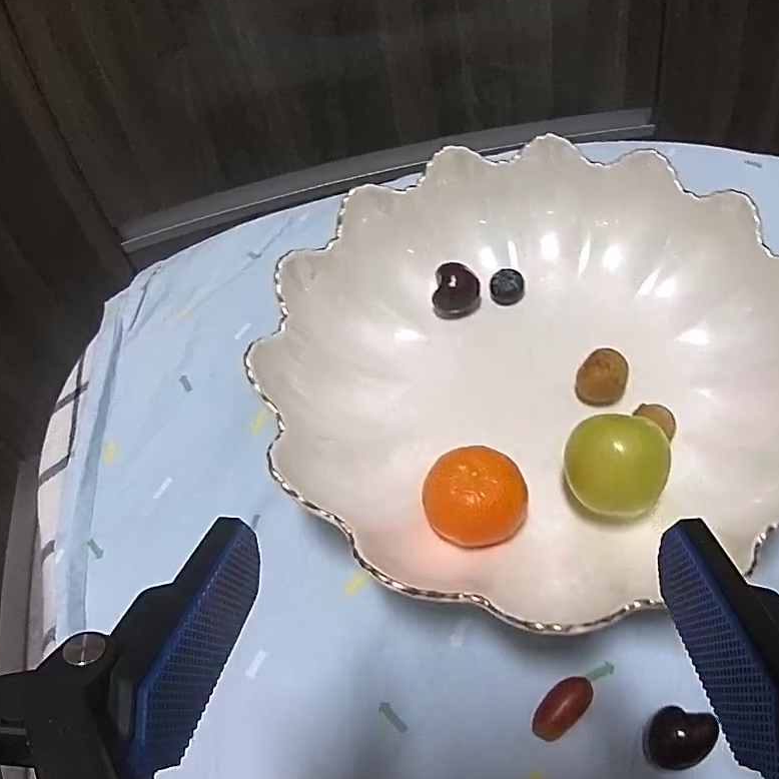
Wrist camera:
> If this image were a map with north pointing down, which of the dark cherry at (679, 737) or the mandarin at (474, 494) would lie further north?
the dark cherry
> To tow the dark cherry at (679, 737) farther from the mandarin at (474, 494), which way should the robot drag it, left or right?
right
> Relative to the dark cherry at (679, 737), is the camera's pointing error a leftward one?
yes
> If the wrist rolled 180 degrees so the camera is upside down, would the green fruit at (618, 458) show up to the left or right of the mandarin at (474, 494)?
left
